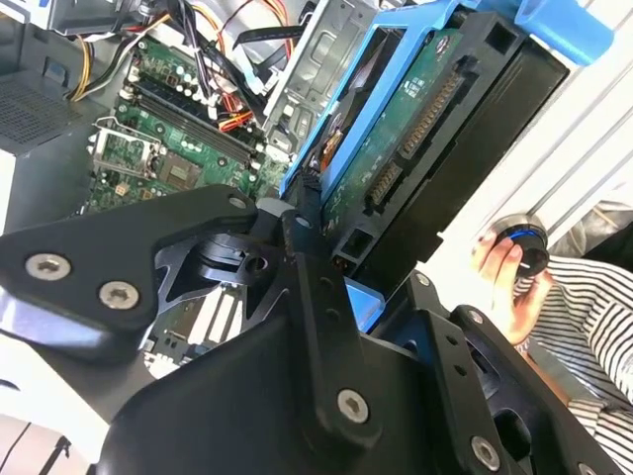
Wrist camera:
A straight line from the surface at <104, 16> to the surface at <511, 34> would be 326 mm long.
A straight line from the surface at <125, 440> to the surface at <540, 72> would be 111 mm long.
A straight line from the surface at <519, 185> to the surface at <168, 190> would be 419 mm long.
The front-to-back separation from the surface at <125, 440> back to the surface at <295, 116> is 231 mm.
The camera sees the surface at <519, 185> at a depth of 465 mm.
Comparing the surface at <540, 72> and the surface at <104, 16>, the more distant object is the surface at <104, 16>.
From the viewpoint of this photo, the surface at <511, 34> is 91 mm away.
